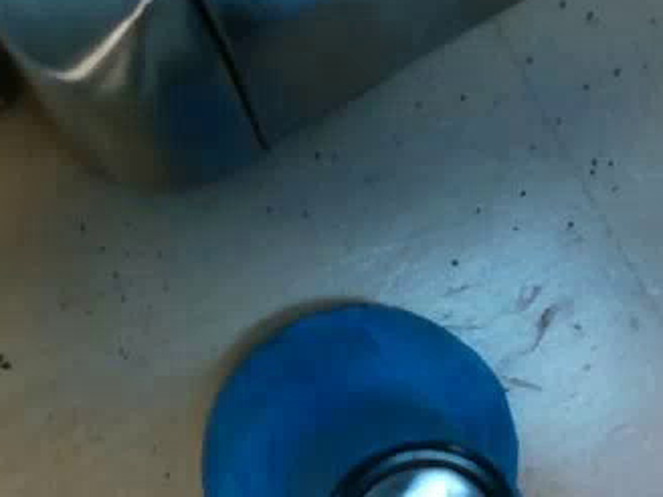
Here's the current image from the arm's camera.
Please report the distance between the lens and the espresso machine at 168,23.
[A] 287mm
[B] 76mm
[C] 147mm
[C]

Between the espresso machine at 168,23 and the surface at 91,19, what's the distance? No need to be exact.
9mm.

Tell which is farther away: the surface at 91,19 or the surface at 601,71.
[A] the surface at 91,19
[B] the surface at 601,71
[B]

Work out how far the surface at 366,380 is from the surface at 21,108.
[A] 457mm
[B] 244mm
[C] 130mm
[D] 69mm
[D]

